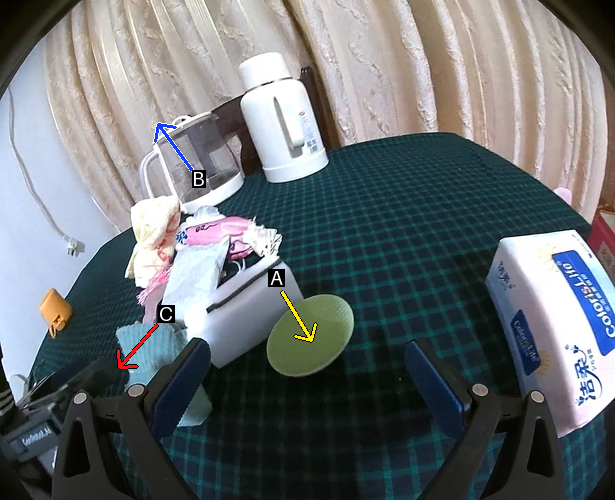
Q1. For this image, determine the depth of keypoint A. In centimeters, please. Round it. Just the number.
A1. 14

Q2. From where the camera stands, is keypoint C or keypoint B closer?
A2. keypoint C

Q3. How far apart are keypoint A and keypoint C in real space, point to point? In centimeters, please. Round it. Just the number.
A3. 23

